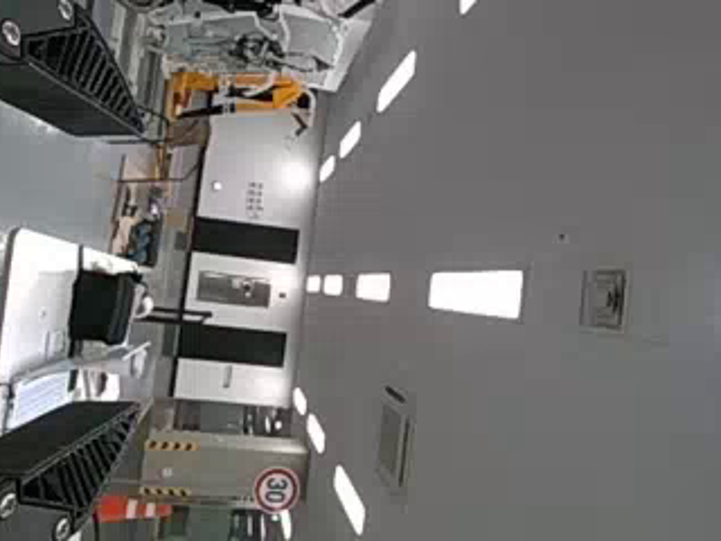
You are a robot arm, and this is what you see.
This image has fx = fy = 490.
A straight line from the spot at pixel (x=517, y=330) to the grey ceiling seen at (x=528, y=145) would be 1.05 meters long.
The estimated depth of the spot at pixel (x=264, y=359) from the camera is 8.97 meters.
The spot at pixel (x=307, y=165) lies at roughly 8.93 meters from the camera.
Depth-wise, of the grey ceiling seen at (x=528, y=145) and the spot at pixel (x=717, y=451), the nearer is the spot at pixel (x=717, y=451).
From the camera's viewpoint, the closer of the spot at pixel (x=641, y=129) and the spot at pixel (x=517, y=330) is the spot at pixel (x=641, y=129).
In this image, the depth of the spot at pixel (x=14, y=154) is roughly 2.36 meters.
Going straight from the spot at pixel (x=14, y=154) to the spot at pixel (x=307, y=165) covers 6.74 meters.
Going straight from the spot at pixel (x=264, y=359) to the spot at pixel (x=641, y=129) covers 7.80 meters.
